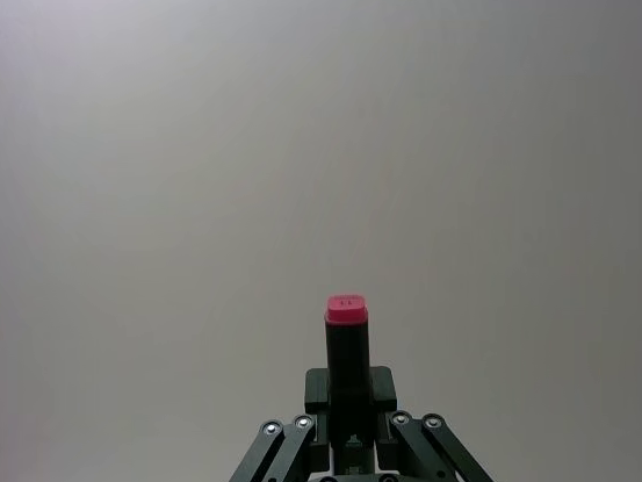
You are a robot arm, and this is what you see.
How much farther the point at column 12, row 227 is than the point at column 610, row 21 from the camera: 13.2 inches.
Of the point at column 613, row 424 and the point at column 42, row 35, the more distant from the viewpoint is the point at column 42, row 35.
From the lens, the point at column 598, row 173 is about 12.9 inches away.
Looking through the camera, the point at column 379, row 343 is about 16.7 inches away.
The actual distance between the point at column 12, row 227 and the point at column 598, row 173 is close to 28.1 inches.
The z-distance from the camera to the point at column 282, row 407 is 19.0 inches.
